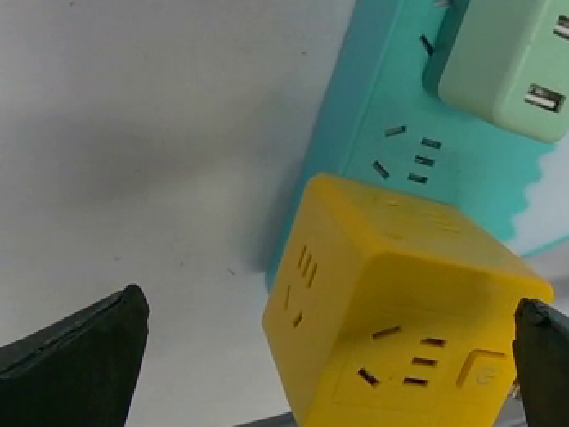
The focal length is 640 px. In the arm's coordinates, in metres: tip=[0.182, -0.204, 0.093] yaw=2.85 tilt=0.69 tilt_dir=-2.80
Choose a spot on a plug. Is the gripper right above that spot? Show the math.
Plug: at (525, 36)
Spot straight below the gripper: (195, 181)
Error right in the picture ≈ 0.064 m
Error up in the picture ≈ 0.055 m
Picture right, in the arm's axes = (cos(yaw), sin(yaw)) = (cos(2.85), sin(2.85)) = (-0.958, 0.287)
Picture up, in the arm's axes = (-sin(yaw), cos(yaw)) = (-0.287, -0.958)
Move = error right · picture right + error up · picture up = 0.064 · (-0.958, 0.287) + 0.055 · (-0.287, -0.958) = (-0.077, -0.034) m
Target = tip + move = (0.182, -0.204) + (-0.077, -0.034) = (0.105, -0.238) m
Length of the move = √((-0.077)² + (-0.034)²) = 0.084 m
Lined up (within 0.02 m)? 0.084 ≥ 0.02, so no
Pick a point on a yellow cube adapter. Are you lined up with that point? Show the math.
Yellow cube adapter: at (394, 298)
Spot straight below the gripper: (195, 181)
Error right in the picture ≈ 0.020 m
Error up in the picture ≈ -0.003 m
Picture right, in the arm's axes = (cos(yaw), sin(yaw)) = (cos(2.85), sin(2.85)) = (-0.958, 0.287)
Picture up, in the arm's axes = (-sin(yaw), cos(yaw)) = (-0.287, -0.958)
Move = error right · picture right + error up · picture up = 0.020 · (-0.958, 0.287) + (-0.003) · (-0.287, -0.958) = (-0.018, 0.009) m
Target = tip + move = (0.182, -0.204) + (-0.018, 0.009) = (0.164, -0.195) m
Length of the move = √((-0.018)² + 0.009²) = 0.02012 m
Lined up (within 0.02 m)? 0.02012 ≥ 0.02, so no
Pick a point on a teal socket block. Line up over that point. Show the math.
Teal socket block: at (383, 131)
Spot straight below the gripper: (195, 181)
Error right in the picture ≈ 0.053 m
Error up in the picture ≈ 0.018 m
Picture right, in the arm's axes = (cos(yaw), sin(yaw)) = (cos(2.85), sin(2.85)) = (-0.958, 0.287)
Picture up, in the arm's axes = (-sin(yaw), cos(yaw)) = (-0.287, -0.958)
Move = error right · picture right + error up · picture up = 0.053 · (-0.958, 0.287) + 0.018 · (-0.287, -0.958) = (-0.056, -0.002) m
Target = tip + move = (0.182, -0.204) + (-0.056, -0.002) = (0.126, -0.206) m
Length of the move = √((-0.056)² + (-0.002)²) = 0.056 m
Lined up before the move (within 0.02 m)? 0.056 ≥ 0.02, so no
